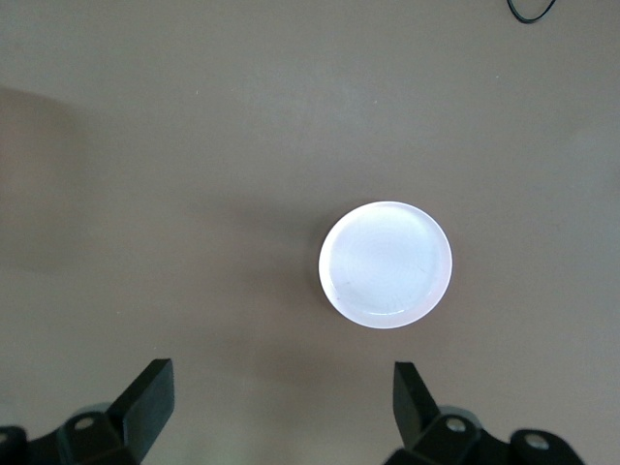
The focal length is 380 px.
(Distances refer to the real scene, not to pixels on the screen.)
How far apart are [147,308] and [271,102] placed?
1.173 ft

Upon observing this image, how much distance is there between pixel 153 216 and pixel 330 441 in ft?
1.471

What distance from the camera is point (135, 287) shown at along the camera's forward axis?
22.20 inches

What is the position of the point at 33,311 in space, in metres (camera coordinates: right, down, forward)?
(-0.435, 0.121, 0.579)

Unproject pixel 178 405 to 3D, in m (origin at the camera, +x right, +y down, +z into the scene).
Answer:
(-0.215, 0.277, 0.600)

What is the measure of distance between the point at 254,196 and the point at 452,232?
285mm

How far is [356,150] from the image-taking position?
512 mm

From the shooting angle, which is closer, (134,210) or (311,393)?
(134,210)

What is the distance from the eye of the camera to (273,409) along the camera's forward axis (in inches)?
23.43

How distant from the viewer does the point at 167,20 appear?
0.488 metres

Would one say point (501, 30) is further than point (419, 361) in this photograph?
No

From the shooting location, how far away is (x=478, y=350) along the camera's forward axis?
1.841 ft

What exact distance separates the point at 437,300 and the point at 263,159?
0.317 m

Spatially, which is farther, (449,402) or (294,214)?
(449,402)

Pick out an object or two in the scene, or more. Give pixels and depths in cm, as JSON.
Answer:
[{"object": "pale pink plate", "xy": [387, 264], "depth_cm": 53.7}]

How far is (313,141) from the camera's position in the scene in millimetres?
512

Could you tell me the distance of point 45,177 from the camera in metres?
0.536

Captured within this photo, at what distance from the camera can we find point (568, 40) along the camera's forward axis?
47.4 cm
